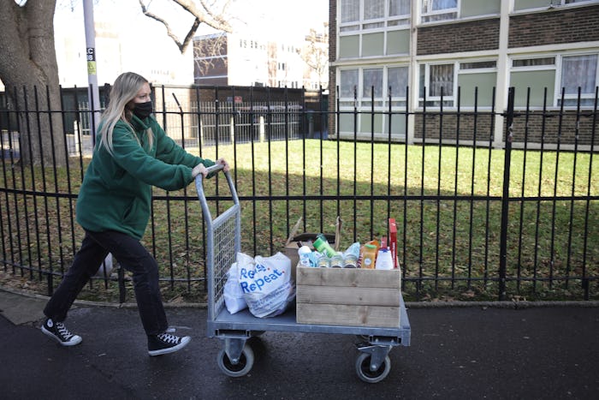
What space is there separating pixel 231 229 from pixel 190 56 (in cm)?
3140

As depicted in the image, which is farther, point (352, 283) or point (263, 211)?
point (263, 211)

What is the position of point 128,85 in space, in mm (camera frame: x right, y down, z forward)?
(-1098, -738, 3441)

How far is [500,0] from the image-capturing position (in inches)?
709

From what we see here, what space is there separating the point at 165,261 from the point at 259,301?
119 inches

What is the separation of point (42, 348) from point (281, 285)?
1978mm

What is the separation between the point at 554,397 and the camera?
3.25 meters

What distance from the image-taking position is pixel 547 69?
1739cm

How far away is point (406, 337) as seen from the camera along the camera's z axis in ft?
10.6

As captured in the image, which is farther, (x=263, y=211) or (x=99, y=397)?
(x=263, y=211)

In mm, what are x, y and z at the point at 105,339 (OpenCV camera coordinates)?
(-1499, 1079, 4137)

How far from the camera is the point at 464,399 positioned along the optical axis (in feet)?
10.7

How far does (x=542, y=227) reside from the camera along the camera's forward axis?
737cm

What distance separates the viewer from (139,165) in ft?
10.8

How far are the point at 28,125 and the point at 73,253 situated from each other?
4.82 feet

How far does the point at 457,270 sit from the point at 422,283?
64cm

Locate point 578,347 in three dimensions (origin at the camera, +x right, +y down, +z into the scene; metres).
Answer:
(2.05, 1.08, 3.93)

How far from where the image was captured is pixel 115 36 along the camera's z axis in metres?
70.3

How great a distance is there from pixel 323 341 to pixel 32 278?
3.33 m

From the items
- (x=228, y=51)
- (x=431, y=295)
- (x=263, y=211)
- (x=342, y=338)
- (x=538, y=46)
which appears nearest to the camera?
(x=342, y=338)

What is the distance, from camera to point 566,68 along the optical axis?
17094mm

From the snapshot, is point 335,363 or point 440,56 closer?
point 335,363

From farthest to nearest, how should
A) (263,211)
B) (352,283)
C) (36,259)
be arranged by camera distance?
(263,211) → (36,259) → (352,283)
